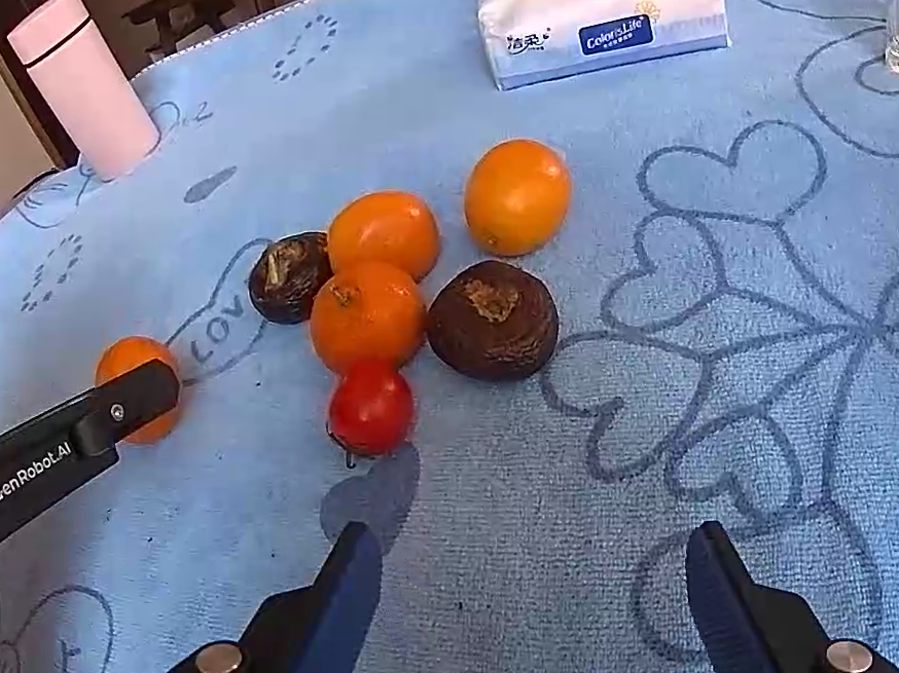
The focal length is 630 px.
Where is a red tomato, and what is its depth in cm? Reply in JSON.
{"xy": [371, 405], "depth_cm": 17.8}
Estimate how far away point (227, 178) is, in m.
0.325
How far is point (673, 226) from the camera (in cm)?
21.4
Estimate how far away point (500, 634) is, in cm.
14.6
